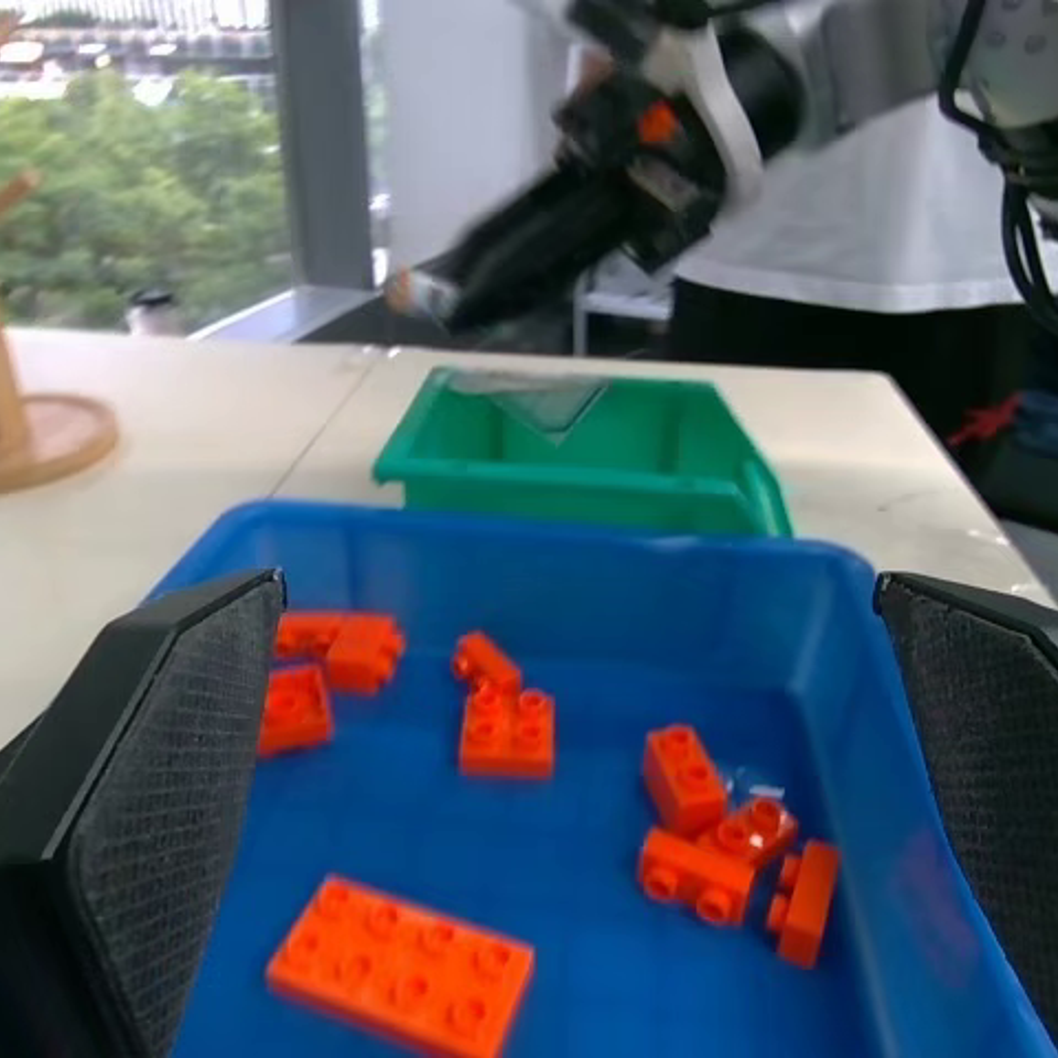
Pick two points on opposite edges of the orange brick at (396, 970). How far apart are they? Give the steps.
Actual span ≈ 6.1 cm
Endpoints: (289, 932), (515, 1014)
Span in pixels = sqrt((515 - 289)^2 + (1014 - 932)^2) = 240 px
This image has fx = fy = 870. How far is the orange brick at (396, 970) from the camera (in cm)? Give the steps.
Distance from the camera = focal length * actual span / span in pixels = 870 * 6.1 / 240 = 22.1 cm
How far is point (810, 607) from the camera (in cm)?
31.0
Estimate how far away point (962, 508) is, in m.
0.488
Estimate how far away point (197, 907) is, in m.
0.073
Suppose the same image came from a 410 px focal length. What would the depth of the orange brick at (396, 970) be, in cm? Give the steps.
Distance from the camera = focal length * actual span / span in pixels = 410 * 6.1 / 240 = 10.4 cm
